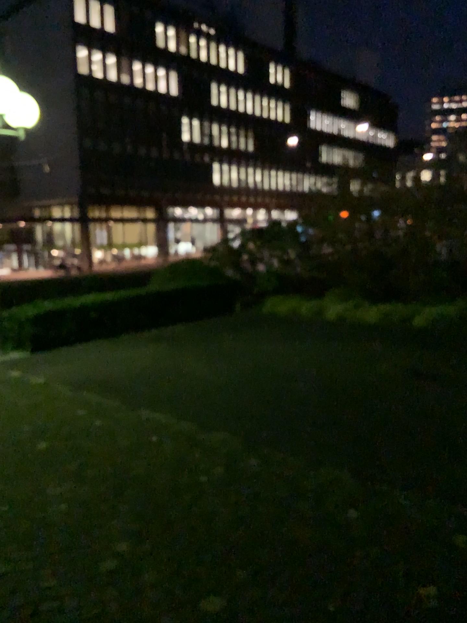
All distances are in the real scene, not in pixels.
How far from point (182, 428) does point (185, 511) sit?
1380 millimetres

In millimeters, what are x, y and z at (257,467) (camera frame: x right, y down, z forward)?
(172, 1103, 3584)

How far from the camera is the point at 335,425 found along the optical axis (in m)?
4.33

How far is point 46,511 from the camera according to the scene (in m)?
3.07

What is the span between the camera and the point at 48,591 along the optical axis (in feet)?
7.80

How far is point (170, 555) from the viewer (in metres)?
2.61

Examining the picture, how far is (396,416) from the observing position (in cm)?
450

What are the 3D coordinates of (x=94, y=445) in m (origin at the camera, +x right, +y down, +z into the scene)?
(-1.06, 1.08, 4.07)

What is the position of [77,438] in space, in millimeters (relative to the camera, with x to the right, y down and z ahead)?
(-1237, 1066, 4223)

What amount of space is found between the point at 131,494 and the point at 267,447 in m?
1.11

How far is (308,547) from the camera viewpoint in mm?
2635

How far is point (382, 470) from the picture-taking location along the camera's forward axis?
3500 millimetres

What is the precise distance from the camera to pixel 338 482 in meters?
3.33

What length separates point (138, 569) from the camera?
8.23 ft
